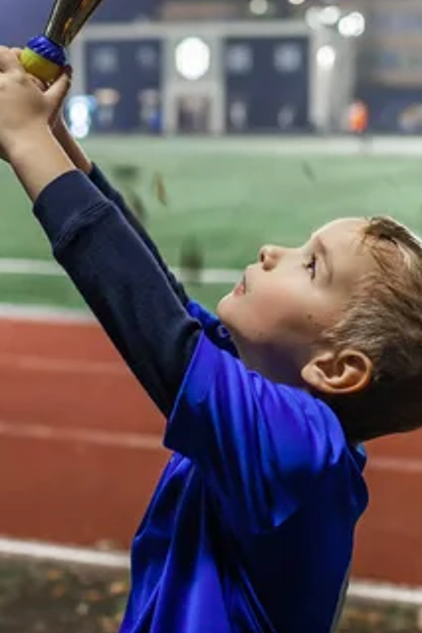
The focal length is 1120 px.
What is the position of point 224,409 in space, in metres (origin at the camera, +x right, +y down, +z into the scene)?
(0.02, 0.10, 1.22)

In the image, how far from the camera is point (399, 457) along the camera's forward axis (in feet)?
16.8

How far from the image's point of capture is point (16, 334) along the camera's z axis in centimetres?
775

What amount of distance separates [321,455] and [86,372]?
5423 millimetres

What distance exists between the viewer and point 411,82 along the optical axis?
2470 inches

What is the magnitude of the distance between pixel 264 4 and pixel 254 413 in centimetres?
6825

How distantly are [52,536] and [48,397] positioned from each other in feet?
5.72

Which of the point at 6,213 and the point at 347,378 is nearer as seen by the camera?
the point at 347,378

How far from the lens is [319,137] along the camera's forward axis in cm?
4918

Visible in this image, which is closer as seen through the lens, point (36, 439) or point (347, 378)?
point (347, 378)

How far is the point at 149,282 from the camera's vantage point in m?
1.24

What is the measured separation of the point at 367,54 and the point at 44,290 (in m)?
54.9

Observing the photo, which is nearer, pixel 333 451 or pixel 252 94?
pixel 333 451

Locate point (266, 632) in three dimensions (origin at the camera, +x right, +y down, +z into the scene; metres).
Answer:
(0.07, 0.39, 1.42)

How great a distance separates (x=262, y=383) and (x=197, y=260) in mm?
10476

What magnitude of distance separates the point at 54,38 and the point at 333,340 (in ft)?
1.58

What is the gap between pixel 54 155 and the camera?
1.26 meters

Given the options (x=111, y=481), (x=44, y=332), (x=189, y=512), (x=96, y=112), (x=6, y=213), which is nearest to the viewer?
(x=189, y=512)

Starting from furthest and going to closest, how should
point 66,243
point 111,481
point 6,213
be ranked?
point 6,213
point 111,481
point 66,243

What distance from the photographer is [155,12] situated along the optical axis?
251ft

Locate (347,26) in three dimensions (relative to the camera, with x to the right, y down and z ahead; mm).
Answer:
(7542, -15989, 60879)

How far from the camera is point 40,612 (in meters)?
3.72

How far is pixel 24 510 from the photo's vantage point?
4.71 m
